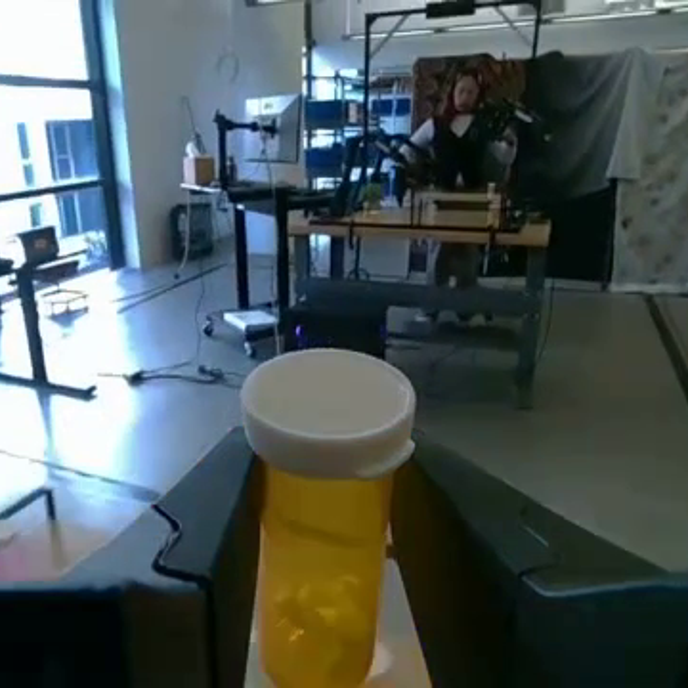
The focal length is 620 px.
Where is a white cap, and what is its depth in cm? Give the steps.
Location: (327, 398)
Opposite edges: (243, 414), (413, 414)
Apparent span = 413 - 243 = 170 px
Physical span ~ 2.5 cm
Distance from the camera = focal length * physical span / apparent span = 620 * 2.5 / 170 = 9.1 cm
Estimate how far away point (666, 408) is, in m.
2.91
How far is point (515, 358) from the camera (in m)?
3.46
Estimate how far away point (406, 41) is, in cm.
445.3
